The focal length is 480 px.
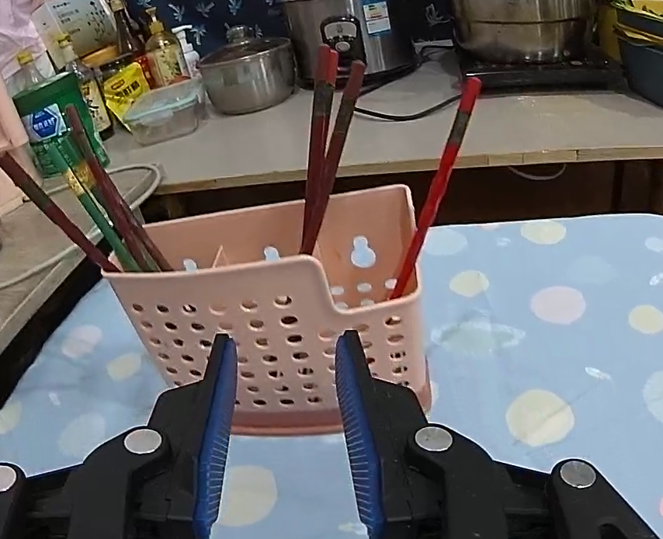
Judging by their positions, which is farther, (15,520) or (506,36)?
(506,36)

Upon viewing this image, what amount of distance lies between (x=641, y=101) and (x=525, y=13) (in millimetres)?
229

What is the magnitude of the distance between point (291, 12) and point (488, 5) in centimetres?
36.2

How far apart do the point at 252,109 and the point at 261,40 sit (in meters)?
0.132

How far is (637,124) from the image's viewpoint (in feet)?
1.790

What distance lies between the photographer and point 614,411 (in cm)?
27.6

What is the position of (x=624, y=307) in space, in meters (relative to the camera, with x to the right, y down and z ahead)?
(0.245, 0.036, 0.347)

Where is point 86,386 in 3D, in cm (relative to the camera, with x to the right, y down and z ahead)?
(-22.2, 11.2, 39.3)

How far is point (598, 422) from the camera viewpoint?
274 mm

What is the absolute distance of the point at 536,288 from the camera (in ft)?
1.282

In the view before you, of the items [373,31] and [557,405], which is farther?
[373,31]

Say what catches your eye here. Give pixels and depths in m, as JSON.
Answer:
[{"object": "pink perforated utensil holder", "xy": [282, 307], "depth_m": 0.260}, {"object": "blue planet-print cloth", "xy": [593, 370], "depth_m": 0.309}]

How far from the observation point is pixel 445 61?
912mm

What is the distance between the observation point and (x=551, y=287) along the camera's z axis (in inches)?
15.23

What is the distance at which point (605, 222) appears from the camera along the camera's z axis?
0.441 m

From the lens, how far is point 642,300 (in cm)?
34.5

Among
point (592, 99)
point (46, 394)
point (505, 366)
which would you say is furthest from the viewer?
point (592, 99)

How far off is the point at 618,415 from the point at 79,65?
40.95 inches
